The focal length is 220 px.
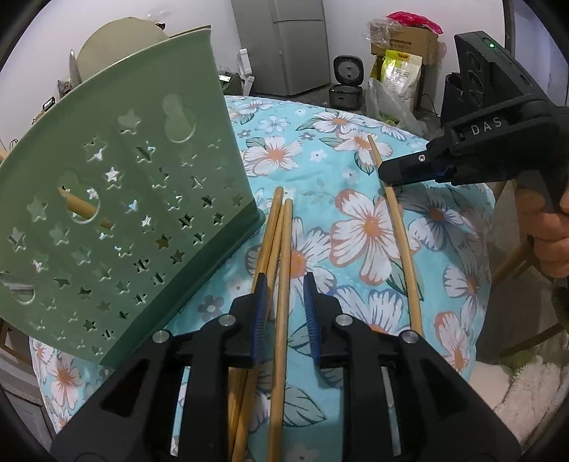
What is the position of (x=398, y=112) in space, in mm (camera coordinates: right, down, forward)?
(630, -638, 986)

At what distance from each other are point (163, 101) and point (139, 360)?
0.104m

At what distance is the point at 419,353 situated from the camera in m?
0.054

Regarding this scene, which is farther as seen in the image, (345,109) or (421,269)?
(345,109)

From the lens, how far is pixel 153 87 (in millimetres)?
66

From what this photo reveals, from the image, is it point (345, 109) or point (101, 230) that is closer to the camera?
point (101, 230)

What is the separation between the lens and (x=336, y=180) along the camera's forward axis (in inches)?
7.38

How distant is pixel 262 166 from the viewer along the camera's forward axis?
0.216 meters

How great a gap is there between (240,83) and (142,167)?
2091 millimetres

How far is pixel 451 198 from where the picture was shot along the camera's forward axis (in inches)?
6.34

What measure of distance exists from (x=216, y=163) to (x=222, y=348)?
0.098 metres

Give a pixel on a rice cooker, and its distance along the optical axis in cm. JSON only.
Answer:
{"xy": [346, 82], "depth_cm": 145.0}

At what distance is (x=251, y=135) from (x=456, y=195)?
0.246m

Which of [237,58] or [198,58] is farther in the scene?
[237,58]

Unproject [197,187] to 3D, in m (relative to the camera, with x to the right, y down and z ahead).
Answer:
(-0.050, -0.022, 0.115)

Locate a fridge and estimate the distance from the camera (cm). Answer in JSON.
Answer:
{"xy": [284, 46], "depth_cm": 138.0}

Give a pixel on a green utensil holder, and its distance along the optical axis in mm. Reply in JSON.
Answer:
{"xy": [124, 213], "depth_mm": 83}

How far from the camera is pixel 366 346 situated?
0.061m

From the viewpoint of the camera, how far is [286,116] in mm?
284

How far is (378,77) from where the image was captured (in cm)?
129.6

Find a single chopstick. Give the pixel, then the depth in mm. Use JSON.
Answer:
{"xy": [403, 241], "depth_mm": 134}
